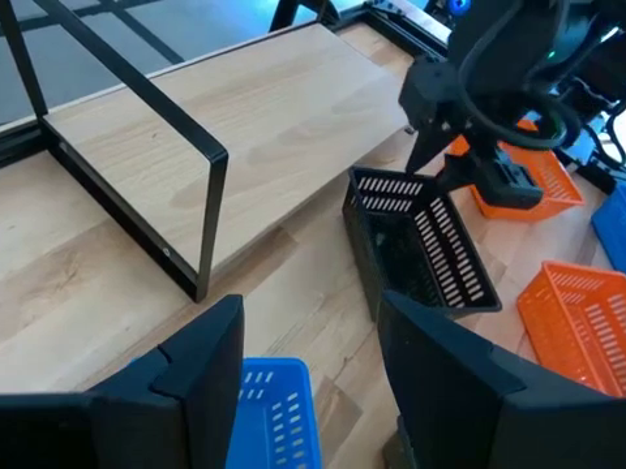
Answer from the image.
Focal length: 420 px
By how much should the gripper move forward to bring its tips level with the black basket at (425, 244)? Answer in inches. approximately 12.9 inches
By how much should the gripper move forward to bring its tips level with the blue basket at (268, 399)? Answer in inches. approximately 5.9 inches
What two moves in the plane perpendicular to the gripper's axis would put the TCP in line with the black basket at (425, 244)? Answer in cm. 15.5 centimetres to the right, 10.5 centimetres down
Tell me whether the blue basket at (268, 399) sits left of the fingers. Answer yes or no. yes
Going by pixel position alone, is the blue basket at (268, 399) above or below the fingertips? below
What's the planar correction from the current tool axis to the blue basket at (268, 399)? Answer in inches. 0.5 inches to the left, 6.2 inches down
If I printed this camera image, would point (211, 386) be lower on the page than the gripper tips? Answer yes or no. yes
